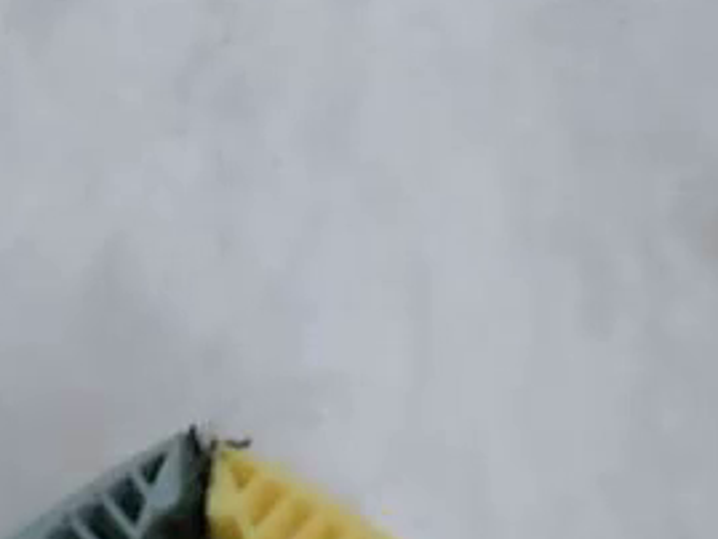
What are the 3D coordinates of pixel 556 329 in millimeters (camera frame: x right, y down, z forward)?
(26, 8, 164)

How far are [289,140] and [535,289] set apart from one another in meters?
0.041

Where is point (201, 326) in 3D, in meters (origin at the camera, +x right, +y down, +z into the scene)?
(-0.022, 0.008, 0.165)

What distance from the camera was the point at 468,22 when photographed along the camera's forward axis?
0.585 ft

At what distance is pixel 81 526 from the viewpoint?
0.112m

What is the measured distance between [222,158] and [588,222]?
52 millimetres

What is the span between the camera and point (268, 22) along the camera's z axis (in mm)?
179

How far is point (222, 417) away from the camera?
16.1 centimetres

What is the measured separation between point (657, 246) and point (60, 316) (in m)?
0.083

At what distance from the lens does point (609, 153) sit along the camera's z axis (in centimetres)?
17.2

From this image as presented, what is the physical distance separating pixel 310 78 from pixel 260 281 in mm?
32

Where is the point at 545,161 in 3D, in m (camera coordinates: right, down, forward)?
(0.026, -0.015, 0.172)

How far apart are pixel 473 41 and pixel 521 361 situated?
0.048 metres

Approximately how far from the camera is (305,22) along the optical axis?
179mm

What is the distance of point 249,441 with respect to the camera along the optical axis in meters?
0.160

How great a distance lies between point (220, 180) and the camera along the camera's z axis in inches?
6.76

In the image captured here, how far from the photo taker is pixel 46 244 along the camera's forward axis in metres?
0.169
